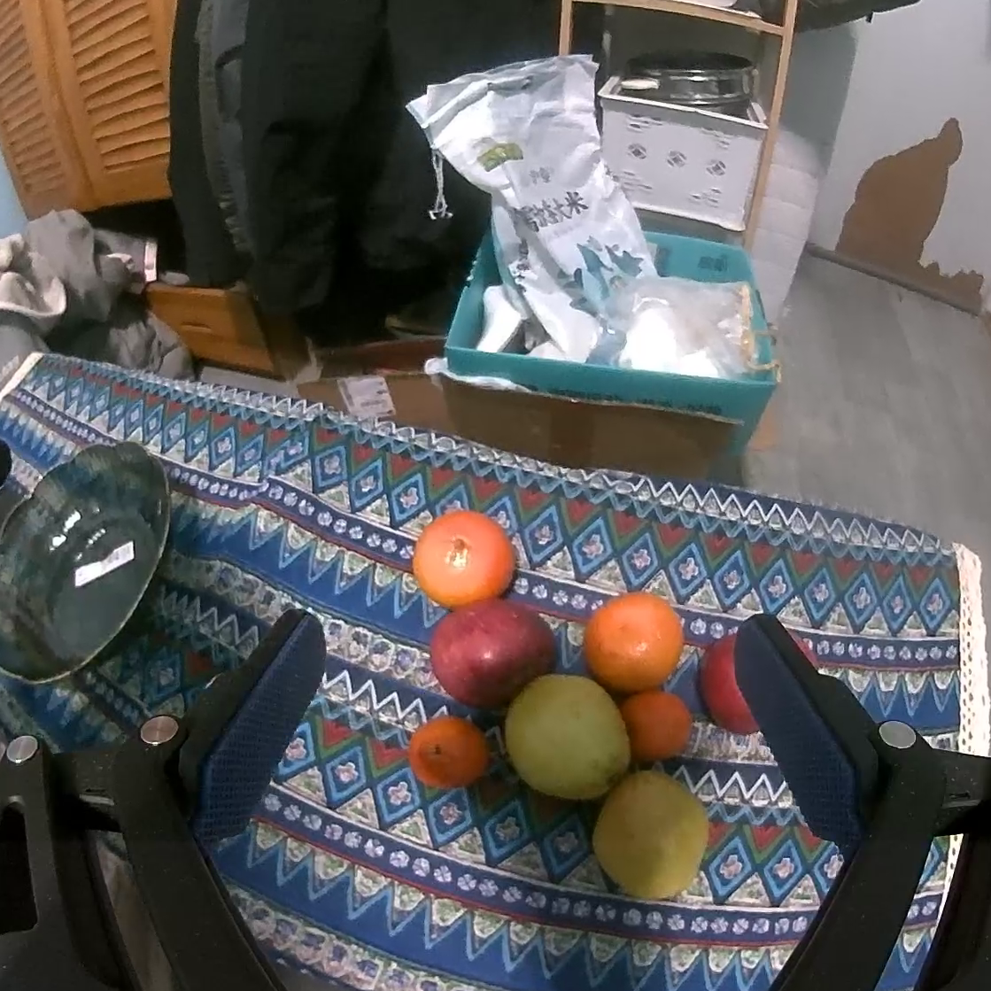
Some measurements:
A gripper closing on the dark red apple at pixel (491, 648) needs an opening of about 6.9 cm.
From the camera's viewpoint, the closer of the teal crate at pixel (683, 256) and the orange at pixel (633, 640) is the orange.
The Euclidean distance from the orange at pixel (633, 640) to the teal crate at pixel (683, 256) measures 55.5 cm.
